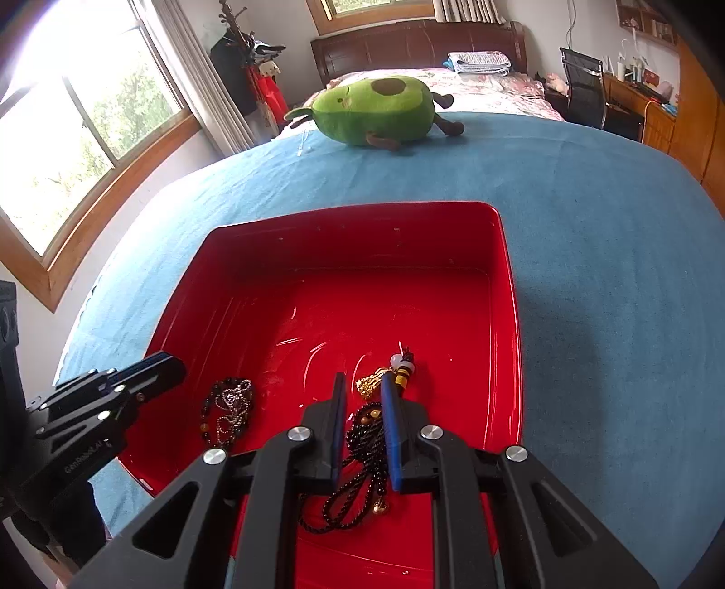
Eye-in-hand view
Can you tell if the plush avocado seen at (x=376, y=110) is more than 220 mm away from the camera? Yes.
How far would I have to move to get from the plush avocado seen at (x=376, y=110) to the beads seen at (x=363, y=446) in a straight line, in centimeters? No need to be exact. 37 cm.
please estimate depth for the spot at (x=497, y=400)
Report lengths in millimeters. 147 mm.
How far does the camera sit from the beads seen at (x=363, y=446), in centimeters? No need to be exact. 16 cm.
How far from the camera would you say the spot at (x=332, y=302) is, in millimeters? 228 mm.
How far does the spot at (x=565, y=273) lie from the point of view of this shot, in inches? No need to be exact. 7 in.
